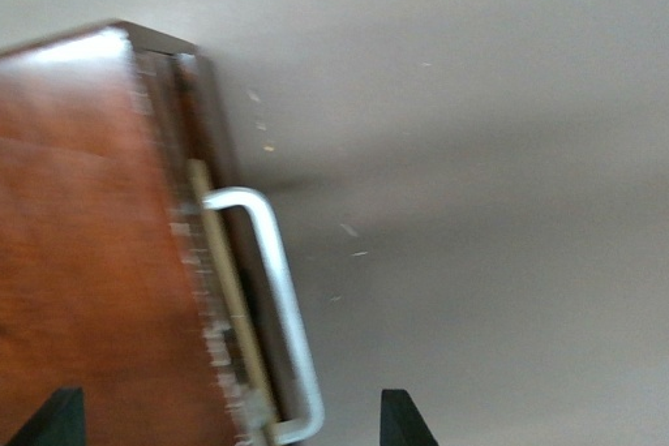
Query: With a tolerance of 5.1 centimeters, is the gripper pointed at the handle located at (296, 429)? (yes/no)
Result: No
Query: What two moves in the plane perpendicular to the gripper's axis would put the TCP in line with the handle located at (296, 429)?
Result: Right: 3.0 centimeters, down: 8.8 centimeters
